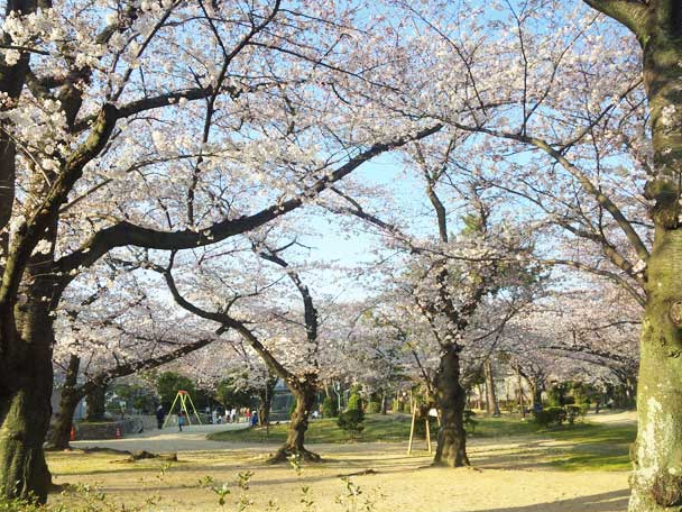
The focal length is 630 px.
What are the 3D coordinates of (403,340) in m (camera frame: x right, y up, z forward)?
(1.72, -2.34, 17.54)

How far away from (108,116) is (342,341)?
1259 centimetres

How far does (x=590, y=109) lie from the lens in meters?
7.74

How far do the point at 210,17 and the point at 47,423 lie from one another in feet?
14.0

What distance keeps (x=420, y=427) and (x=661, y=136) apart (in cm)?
2004

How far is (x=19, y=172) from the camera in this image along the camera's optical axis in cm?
912

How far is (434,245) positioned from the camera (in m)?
12.4

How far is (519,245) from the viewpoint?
37.1 feet

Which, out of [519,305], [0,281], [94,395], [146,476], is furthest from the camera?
[94,395]

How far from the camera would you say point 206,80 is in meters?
6.49

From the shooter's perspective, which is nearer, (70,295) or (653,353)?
(653,353)

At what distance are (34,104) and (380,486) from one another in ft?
24.9

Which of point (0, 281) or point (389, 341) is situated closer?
point (0, 281)

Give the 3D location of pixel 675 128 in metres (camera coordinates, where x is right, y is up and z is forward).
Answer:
(2.66, 1.01, 5.04)

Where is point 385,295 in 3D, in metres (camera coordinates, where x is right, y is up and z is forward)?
(1.08, -0.97, 15.54)

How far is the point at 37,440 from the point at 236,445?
52.6ft

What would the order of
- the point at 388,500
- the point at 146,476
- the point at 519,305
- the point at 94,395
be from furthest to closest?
the point at 94,395
the point at 519,305
the point at 146,476
the point at 388,500

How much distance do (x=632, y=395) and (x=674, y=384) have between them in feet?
124

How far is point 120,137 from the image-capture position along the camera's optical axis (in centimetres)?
931

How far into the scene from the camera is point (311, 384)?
15.5 metres

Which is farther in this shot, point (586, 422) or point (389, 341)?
point (586, 422)

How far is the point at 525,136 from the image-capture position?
642 centimetres

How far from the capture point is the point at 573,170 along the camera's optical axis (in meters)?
6.17
